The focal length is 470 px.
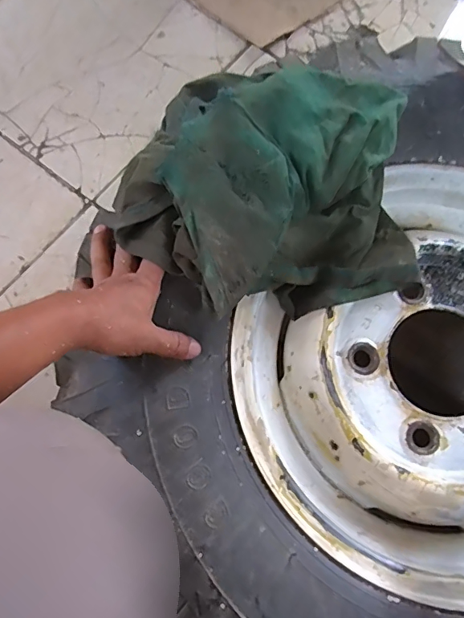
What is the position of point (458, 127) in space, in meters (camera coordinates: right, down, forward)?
(0.252, -0.202, 0.519)

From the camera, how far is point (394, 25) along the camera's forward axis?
82.7cm

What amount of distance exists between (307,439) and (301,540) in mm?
103

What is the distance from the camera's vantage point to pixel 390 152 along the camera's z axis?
1.520ft

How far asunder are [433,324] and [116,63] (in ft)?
2.150

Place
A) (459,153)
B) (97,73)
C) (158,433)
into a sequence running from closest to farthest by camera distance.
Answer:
(158,433) < (459,153) < (97,73)

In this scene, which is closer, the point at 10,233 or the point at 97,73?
the point at 10,233

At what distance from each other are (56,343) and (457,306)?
41.3 centimetres

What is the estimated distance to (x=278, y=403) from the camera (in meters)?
0.495

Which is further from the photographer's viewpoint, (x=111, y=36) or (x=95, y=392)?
(x=111, y=36)

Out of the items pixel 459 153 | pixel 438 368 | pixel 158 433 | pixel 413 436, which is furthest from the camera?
pixel 438 368

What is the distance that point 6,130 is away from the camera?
74.1 centimetres

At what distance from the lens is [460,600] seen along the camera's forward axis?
405 mm

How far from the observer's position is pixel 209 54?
79.5cm

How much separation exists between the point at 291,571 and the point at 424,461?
17.2cm

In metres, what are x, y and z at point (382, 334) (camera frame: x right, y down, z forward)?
(0.161, 0.027, 0.499)

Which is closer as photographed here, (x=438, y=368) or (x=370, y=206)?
(x=370, y=206)

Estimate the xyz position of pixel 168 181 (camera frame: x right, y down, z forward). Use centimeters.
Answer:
(-5.9, -11.7, 42.8)

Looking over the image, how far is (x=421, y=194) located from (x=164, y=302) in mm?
329

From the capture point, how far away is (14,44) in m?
0.781

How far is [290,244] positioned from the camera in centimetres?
49.3

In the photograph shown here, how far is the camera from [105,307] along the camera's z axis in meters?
0.365

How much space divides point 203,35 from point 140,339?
64.7 cm
